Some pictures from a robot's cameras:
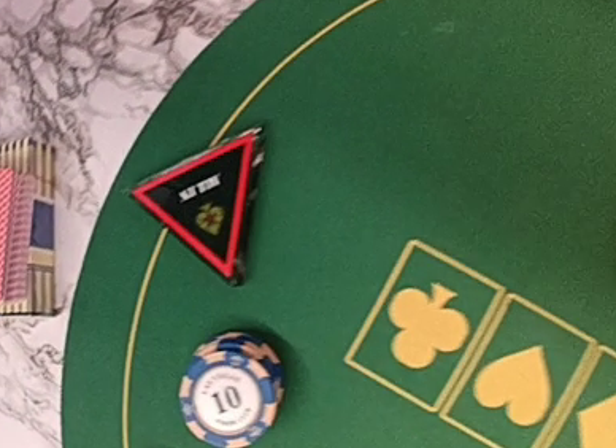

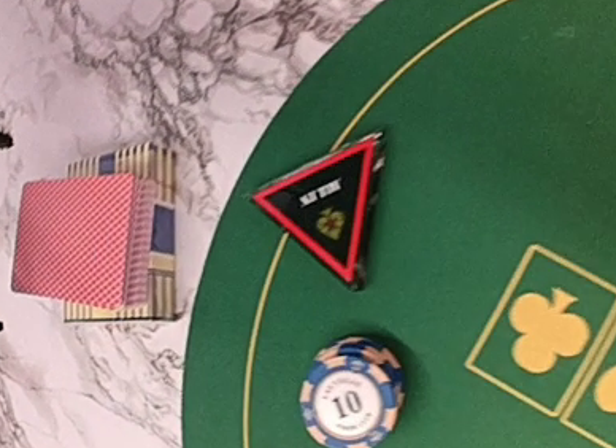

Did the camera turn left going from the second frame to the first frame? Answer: no
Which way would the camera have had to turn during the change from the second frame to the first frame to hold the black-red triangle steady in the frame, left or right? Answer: left
